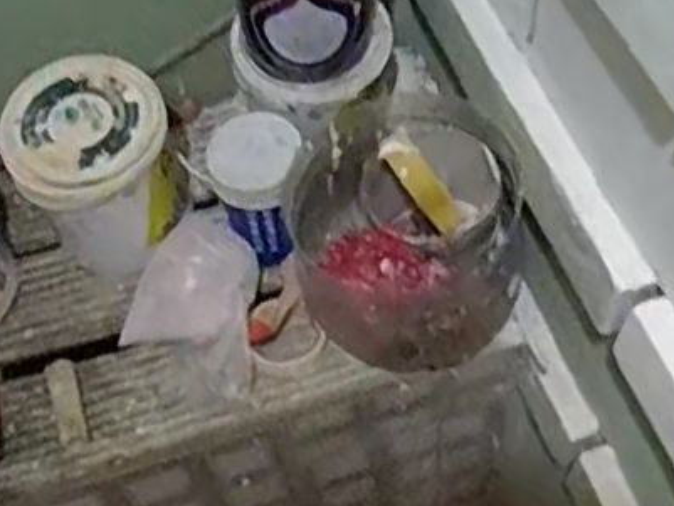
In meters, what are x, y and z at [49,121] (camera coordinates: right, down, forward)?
(-0.299, -0.136, 0.988)

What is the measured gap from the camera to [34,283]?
1.104m

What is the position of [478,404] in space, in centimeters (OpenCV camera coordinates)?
(17.8, 19.1, 119.2)

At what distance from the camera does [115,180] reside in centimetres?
97.9

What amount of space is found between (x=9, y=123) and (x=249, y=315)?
328 mm

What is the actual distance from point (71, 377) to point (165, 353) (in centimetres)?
10.7

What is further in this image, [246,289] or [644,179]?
[246,289]

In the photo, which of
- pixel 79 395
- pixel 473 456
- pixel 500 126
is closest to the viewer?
pixel 500 126

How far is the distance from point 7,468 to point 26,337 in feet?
0.548

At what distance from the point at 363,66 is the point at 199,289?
0.304 metres

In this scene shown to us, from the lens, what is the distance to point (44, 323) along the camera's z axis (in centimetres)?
109.8

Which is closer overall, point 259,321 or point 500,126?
point 500,126

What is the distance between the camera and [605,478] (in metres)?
0.984

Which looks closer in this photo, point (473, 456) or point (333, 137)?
point (333, 137)

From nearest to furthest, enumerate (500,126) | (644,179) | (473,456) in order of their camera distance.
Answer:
(644,179) < (500,126) < (473,456)

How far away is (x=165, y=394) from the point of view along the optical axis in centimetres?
101.4

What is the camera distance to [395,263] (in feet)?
3.093

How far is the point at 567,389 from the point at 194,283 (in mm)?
418

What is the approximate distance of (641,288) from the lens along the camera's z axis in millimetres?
770

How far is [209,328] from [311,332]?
117 mm

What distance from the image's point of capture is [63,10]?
1422 millimetres

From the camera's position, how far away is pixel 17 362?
104.9 centimetres

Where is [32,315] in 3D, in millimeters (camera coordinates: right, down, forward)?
(-354, 72, 1101)
